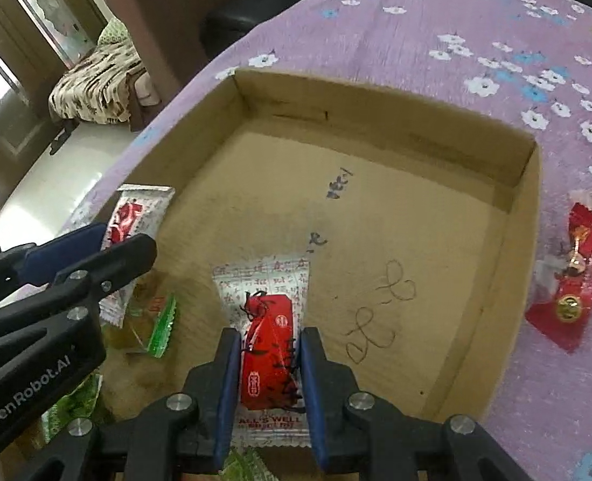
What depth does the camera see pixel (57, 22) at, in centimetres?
182.5 centimetres

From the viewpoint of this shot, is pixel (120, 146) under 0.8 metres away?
Nope

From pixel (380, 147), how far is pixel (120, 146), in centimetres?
193.5 centimetres

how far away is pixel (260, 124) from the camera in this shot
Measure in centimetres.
22.5 centimetres

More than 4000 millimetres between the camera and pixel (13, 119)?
Nope

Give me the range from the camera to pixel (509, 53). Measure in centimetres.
22.1 centimetres

